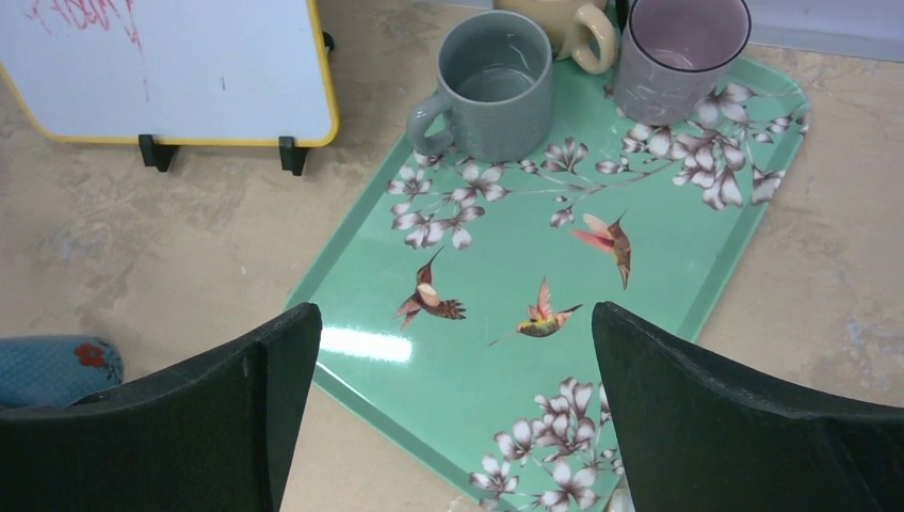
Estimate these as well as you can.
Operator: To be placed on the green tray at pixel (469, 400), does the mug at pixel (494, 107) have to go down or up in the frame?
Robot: down
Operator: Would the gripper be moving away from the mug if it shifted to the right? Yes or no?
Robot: No.
